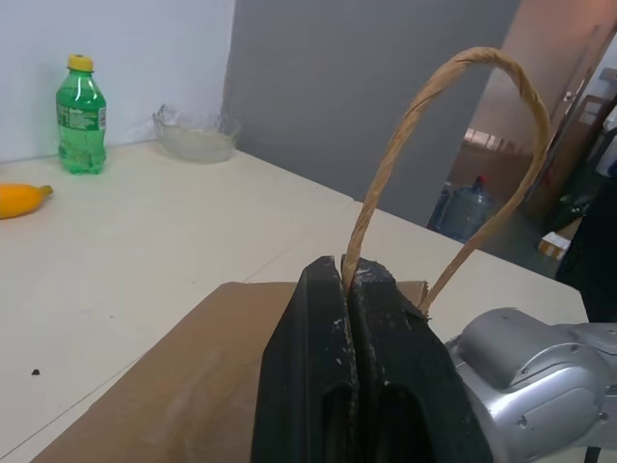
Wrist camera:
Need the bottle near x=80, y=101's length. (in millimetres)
Approximately 165 millimetres
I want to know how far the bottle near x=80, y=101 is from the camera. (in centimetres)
Approximately 51.6 centimetres
